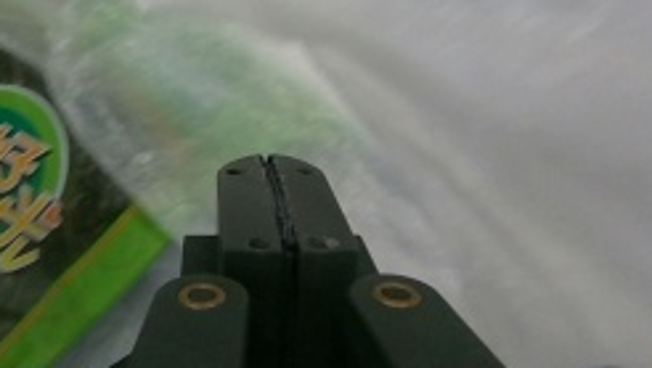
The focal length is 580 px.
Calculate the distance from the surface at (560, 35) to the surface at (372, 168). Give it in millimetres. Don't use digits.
sixty millimetres

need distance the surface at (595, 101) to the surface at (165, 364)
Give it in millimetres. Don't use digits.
one hundred twenty-nine millimetres

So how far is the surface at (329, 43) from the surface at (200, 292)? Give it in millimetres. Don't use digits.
one hundred three millimetres

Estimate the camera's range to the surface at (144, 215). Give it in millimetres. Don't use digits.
one hundred twenty-eight millimetres

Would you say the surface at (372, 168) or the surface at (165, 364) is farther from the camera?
the surface at (372, 168)

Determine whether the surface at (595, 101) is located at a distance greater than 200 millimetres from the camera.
nope

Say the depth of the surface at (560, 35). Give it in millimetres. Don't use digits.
one hundred fifty-eight millimetres

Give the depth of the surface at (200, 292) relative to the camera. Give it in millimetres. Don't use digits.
seventy-three millimetres

